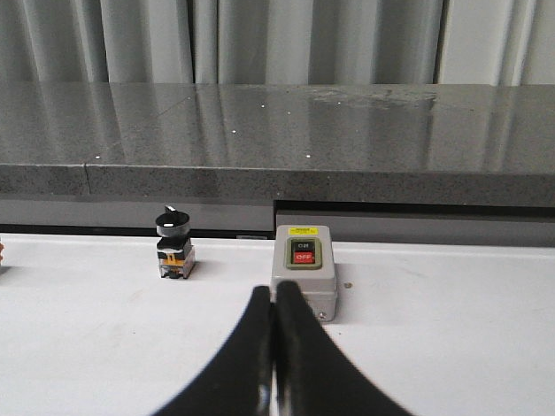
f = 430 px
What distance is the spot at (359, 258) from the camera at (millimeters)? roughly 501 mm
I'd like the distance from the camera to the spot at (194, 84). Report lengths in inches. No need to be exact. roughly 42 in
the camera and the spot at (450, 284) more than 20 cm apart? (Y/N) Y
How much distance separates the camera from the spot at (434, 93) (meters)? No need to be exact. roughly 0.93 m
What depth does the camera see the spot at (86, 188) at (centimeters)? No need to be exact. roughly 52 cm
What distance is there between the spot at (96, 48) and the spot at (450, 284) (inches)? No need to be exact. roughly 40 in
